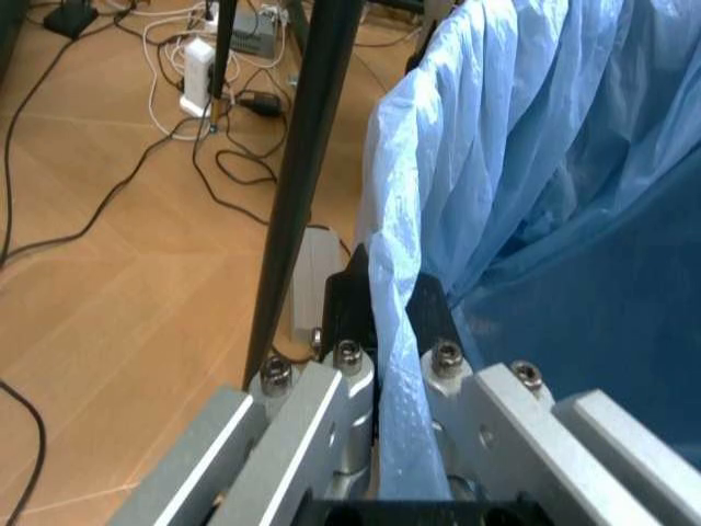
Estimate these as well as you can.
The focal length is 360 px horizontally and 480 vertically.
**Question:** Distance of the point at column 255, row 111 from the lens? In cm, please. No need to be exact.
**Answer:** 124 centimetres.

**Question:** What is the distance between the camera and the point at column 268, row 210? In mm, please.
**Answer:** 1017 millimetres.

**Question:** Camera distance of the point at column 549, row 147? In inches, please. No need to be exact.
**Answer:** 7 inches.

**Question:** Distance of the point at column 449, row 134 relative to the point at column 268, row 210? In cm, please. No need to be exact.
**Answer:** 92 centimetres.

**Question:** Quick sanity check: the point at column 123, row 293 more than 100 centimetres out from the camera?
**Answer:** No.

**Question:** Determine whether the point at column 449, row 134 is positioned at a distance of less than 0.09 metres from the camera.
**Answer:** No.

